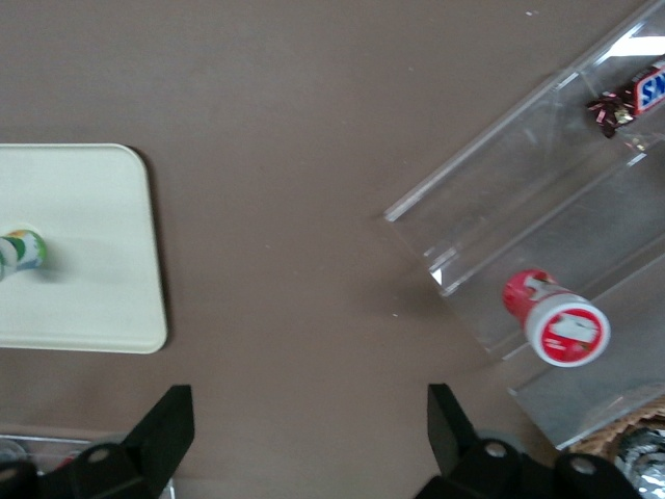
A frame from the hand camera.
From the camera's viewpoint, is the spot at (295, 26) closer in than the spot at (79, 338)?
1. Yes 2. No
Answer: 1
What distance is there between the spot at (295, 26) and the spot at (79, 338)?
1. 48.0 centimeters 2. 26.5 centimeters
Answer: 1
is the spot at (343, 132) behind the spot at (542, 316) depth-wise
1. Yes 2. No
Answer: 1
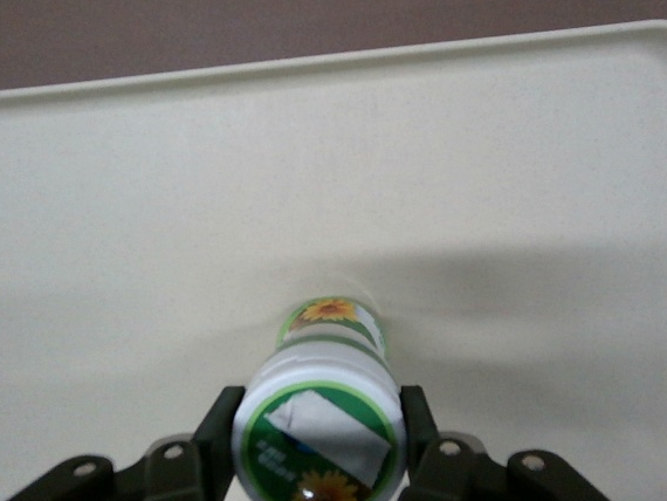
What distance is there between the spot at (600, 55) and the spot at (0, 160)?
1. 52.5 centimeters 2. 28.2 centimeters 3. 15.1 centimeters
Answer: 2
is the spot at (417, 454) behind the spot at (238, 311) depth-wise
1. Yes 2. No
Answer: 2
